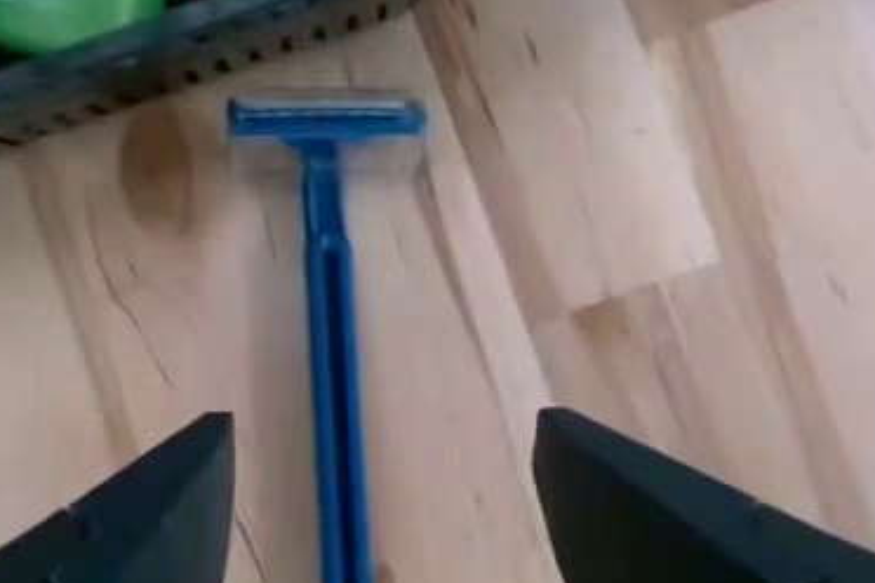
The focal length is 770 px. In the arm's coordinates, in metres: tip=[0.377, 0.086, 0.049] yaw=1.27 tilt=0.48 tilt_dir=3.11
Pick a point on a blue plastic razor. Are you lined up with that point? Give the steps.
Blue plastic razor: at (330, 353)
Where the gripper would land: (410, 420)
Error right in the picture ~ -0.017 m
Error up in the picture ~ 0.014 m
Picture right, in the arm's axes = (cos(yaw), sin(yaw)) = (cos(1.27), sin(1.27)) = (0.296, 0.955)
Picture up, in the arm's axes = (-sin(yaw), cos(yaw)) = (-0.955, 0.296)
Move = error right * picture right + error up * picture up = -0.017 * (0.296, 0.955) + 0.014 * (-0.955, 0.296) = (-0.018, -0.012) m
New position = tip + move = (0.377, 0.086) + (-0.018, -0.012) = (0.359, 0.074) m
Distance to move = sqrt((-0.018)**2 + (-0.012)**2) = 0.022 m
Lined up (within 0.02 m)? 0.022 >= 0.02, so no
